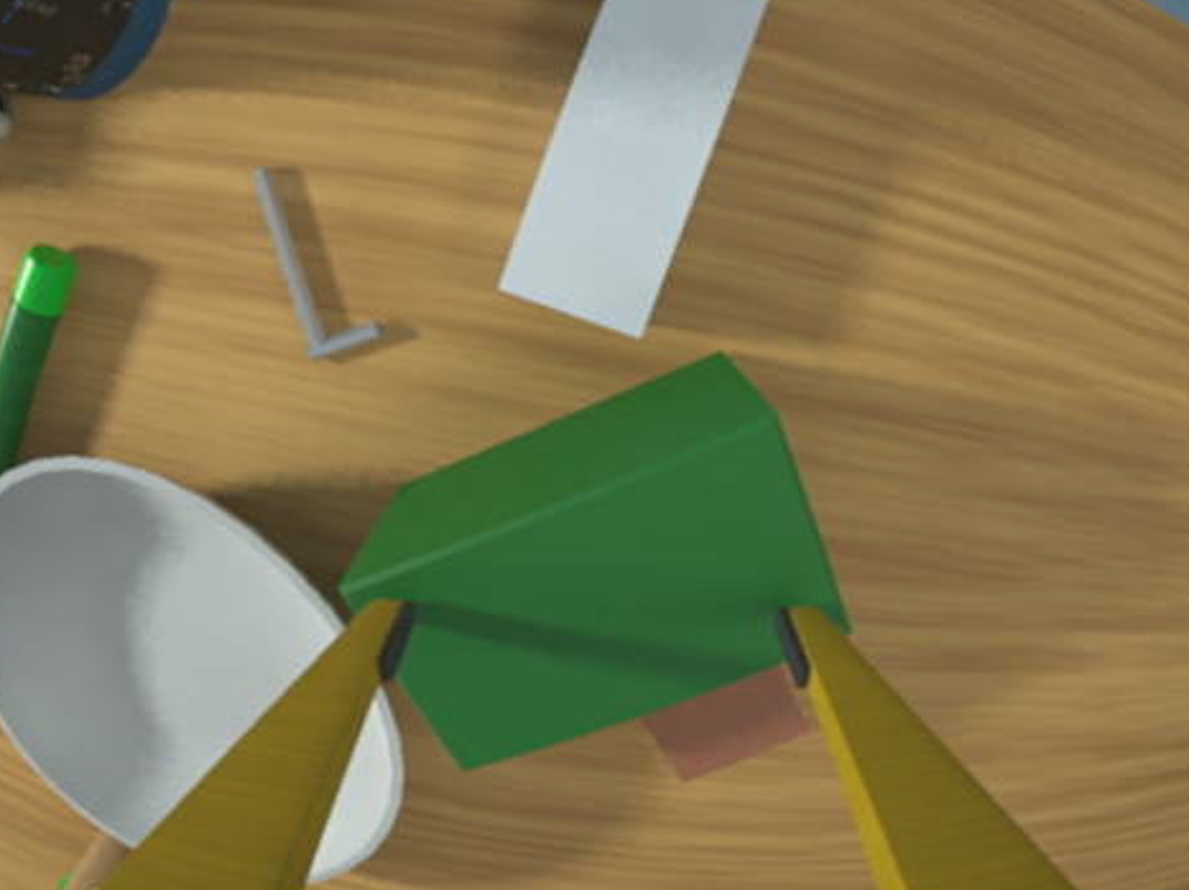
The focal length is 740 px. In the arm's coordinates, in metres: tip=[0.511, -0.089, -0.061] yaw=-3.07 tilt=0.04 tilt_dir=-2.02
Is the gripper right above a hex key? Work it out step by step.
Hex key: at (299, 286)
Where the gripper would land: (594, 611)
Gap right in the picture: about -0.068 m
Gap up in the picture: about 0.051 m
Picture right, in the arm's axes = (cos(yaw), sin(yaw)) = (cos(-3.07), sin(-3.07)) = (-0.997, -0.072)
Picture up, in the arm's axes = (-sin(yaw), cos(yaw)) = (0.072, -0.997)
Move = gap right * picture right + gap up * picture up = -0.068 * (-0.997, -0.072) + 0.051 * (0.072, -0.997) = (0.071, -0.046) m
Target = tip + move = (0.511, -0.089) + (0.071, -0.046) = (0.582, -0.135) m
Distance to move = sqrt(0.071^2 + (-0.046)^2) = 0.085 m
Lined up (within 0.02 m)? 0.085 >= 0.02, so no
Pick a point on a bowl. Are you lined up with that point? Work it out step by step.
Bowl: at (146, 643)
Where the gripper would land: (594, 611)
Gap right in the picture: about -0.132 m
Gap up in the picture: about -0.052 m
Picture right, in the arm's axes = (cos(yaw), sin(yaw)) = (cos(-3.07), sin(-3.07)) = (-0.997, -0.072)
Picture up, in the arm's axes = (-sin(yaw), cos(yaw)) = (0.072, -0.997)
Move = gap right * picture right + gap up * picture up = -0.132 * (-0.997, -0.072) + (-0.052) * (0.072, -0.997) = (0.128, 0.061) m
Target = tip + move = (0.511, -0.089) + (0.128, 0.061) = (0.639, -0.028) m
Distance to move = sqrt(0.128^2 + 0.061^2) = 0.142 m
Lined up (within 0.02 m)? 0.142 >= 0.02, so no
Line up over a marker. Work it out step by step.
Marker: at (16, 371)
Where the gripper would land: (594, 611)
Gap right in the picture: about -0.151 m
Gap up in the picture: about 0.033 m
Picture right, in the arm's axes = (cos(yaw), sin(yaw)) = (cos(-3.07), sin(-3.07)) = (-0.997, -0.072)
Picture up, in the arm's axes = (-sin(yaw), cos(yaw)) = (0.072, -0.997)
Move = gap right * picture right + gap up * picture up = -0.151 * (-0.997, -0.072) + 0.033 * (0.072, -0.997) = (0.153, -0.022) m
Target = tip + move = (0.511, -0.089) + (0.153, -0.022) = (0.664, -0.111) m
Distance to move = sqrt(0.153^2 + (-0.022)^2) = 0.155 m
Lined up already (within 0.02 m)? 0.155 >= 0.02, so no
